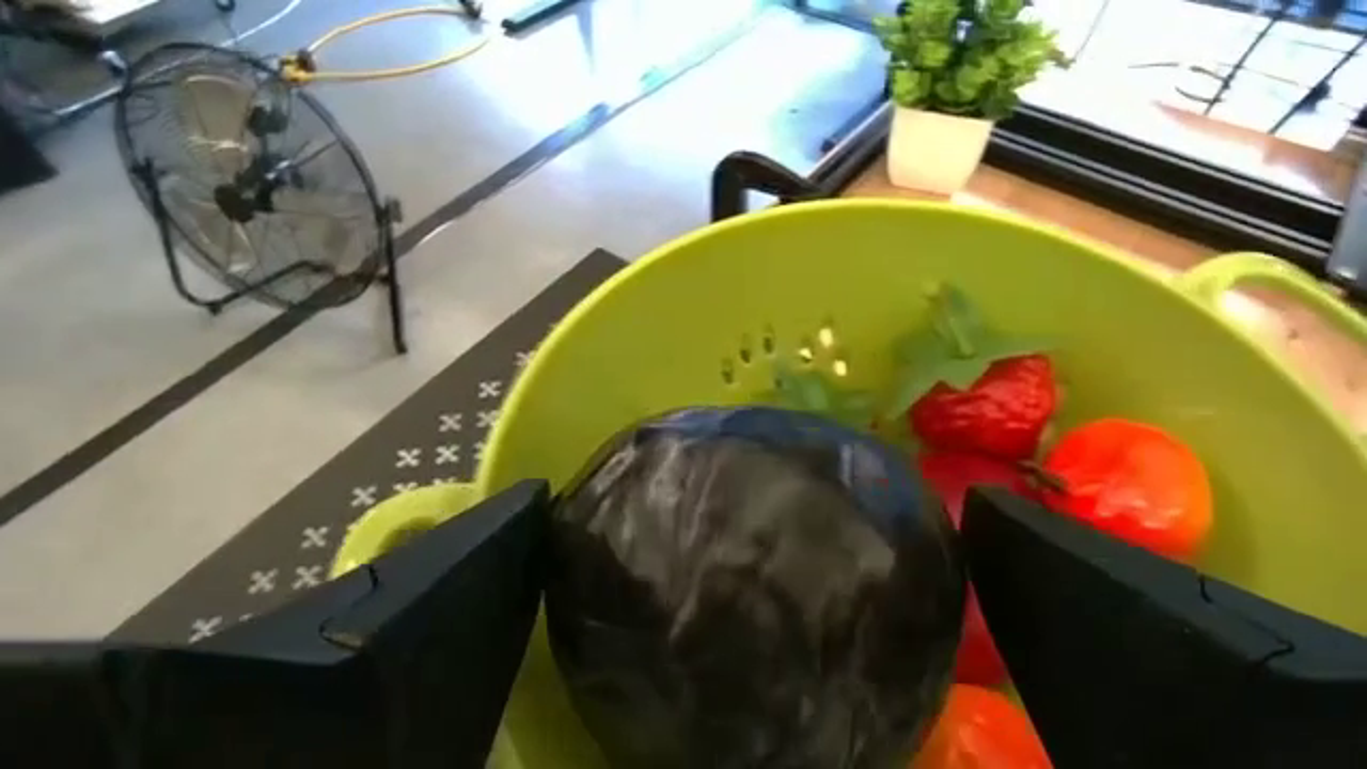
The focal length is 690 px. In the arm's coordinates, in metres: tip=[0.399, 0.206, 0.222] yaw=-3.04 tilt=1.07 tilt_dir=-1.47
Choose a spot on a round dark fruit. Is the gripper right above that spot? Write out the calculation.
Round dark fruit: pixel (744, 543)
Going straight down, the gripper lands at: (753, 512)
Gap right in the image ~ -0.004 m
Gap up in the image ~ -0.016 m
Image right, in the arm's axes = (cos(yaw), sin(yaw)) = (cos(-3.04), sin(-3.04)) = (-0.995, -0.101)
Image up, in the arm's axes = (-sin(yaw), cos(yaw)) = (0.101, -0.995)
Move = gap right * image right + gap up * image up = -0.004 * (-0.995, -0.101) + (-0.016) * (0.101, -0.995) = (0.002, 0.016) m
Target = tip + move = (0.399, 0.206) + (0.002, 0.016) = (0.401, 0.222) m
Distance to move = sqrt(0.002**2 + 0.016**2) = 0.016 m
Lined up (within 0.02 m)? 0.016 < 0.02, so yes
